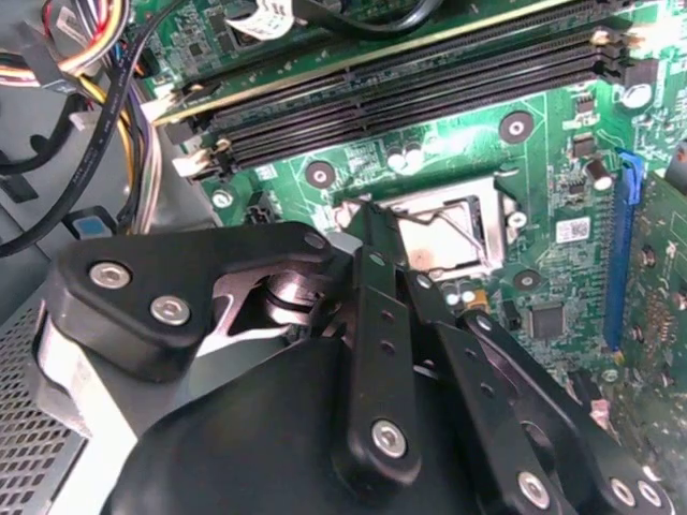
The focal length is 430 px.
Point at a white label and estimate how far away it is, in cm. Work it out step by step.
Position in the image: (575, 230)
Endpoints: (556, 233), (590, 227)
Size in pixels = sqrt((590 - 556)^2 + (233 - 227)^2) = 35 px
Physical size: about 1.4 cm
Distance = focal length * physical size / size in pixels = 430 * 1.4 / 35 = 17.2 cm
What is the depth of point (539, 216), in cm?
17.6
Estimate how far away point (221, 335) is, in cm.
10.0
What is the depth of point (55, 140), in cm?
17.8
